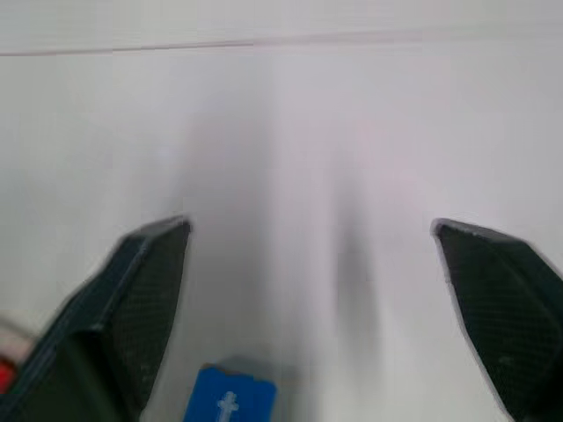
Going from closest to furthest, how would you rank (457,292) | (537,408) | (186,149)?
(537,408), (457,292), (186,149)

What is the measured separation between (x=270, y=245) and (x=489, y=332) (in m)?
0.103

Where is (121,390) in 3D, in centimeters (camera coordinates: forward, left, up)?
(6.2, 2.8, -3.2)

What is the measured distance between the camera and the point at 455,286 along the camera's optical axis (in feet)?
0.292

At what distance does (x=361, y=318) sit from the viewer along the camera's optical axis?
0.142 m

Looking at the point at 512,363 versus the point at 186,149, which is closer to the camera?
the point at 512,363

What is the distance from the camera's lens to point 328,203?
0.559 ft

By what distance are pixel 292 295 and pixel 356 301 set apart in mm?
27

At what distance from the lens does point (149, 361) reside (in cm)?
7.0

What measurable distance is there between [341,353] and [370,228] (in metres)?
0.057

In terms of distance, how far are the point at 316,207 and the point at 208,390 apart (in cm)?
9.2

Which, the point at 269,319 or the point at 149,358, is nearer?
the point at 149,358

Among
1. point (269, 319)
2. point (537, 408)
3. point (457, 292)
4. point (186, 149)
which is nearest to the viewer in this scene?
point (537, 408)

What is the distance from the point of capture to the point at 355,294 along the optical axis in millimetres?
148

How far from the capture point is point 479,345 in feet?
0.254

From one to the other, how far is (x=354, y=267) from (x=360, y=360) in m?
0.038

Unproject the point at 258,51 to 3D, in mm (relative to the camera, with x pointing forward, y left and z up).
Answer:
(230, 13, 106)

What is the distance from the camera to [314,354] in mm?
138

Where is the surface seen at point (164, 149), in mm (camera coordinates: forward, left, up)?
(197, 64, 34)

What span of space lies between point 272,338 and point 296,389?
21mm

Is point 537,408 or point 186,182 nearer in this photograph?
point 537,408

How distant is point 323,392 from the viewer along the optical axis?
130 millimetres

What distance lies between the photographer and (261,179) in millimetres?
182
